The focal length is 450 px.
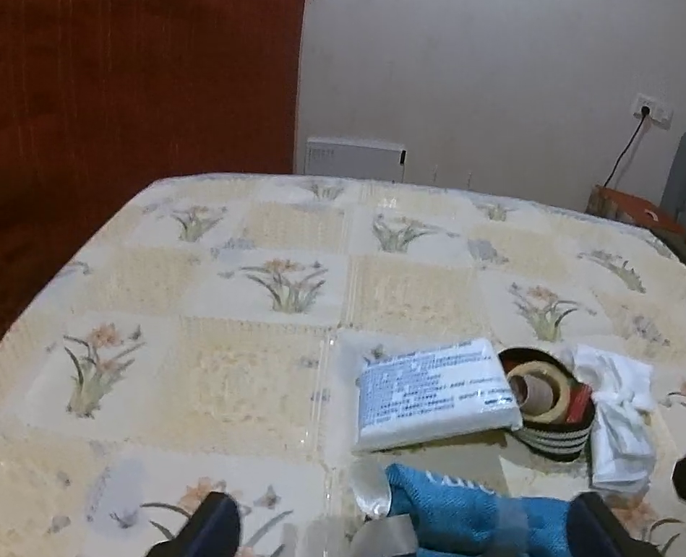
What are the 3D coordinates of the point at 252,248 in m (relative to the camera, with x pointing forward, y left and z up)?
(0.376, 0.077, 0.027)

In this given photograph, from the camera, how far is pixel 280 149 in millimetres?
1645

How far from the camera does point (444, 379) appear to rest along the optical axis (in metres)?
0.208

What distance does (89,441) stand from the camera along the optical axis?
0.201m

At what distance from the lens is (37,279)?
0.531 m

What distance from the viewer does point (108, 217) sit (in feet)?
2.260

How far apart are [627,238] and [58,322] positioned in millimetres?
609

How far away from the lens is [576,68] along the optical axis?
4.754ft

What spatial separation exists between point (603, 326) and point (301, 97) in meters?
1.702

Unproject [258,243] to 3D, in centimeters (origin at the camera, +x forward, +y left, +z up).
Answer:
(38.5, 7.3, 3.2)

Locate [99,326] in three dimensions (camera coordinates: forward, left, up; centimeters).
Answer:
(28.4, 17.4, -2.5)

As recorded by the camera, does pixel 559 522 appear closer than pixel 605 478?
Yes

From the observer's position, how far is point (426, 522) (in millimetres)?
134

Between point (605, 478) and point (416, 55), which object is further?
point (416, 55)

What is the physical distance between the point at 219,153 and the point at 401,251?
0.873 metres

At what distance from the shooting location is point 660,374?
266 millimetres

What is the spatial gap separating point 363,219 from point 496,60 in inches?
57.55

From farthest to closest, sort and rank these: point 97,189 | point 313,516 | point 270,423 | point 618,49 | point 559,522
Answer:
point 618,49 → point 97,189 → point 270,423 → point 313,516 → point 559,522

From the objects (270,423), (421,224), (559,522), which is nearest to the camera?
(559,522)

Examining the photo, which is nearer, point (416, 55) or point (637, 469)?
point (637, 469)

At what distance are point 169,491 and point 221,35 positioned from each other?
1.090 m

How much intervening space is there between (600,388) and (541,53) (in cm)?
167.8

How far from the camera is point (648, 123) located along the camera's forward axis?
1450 mm
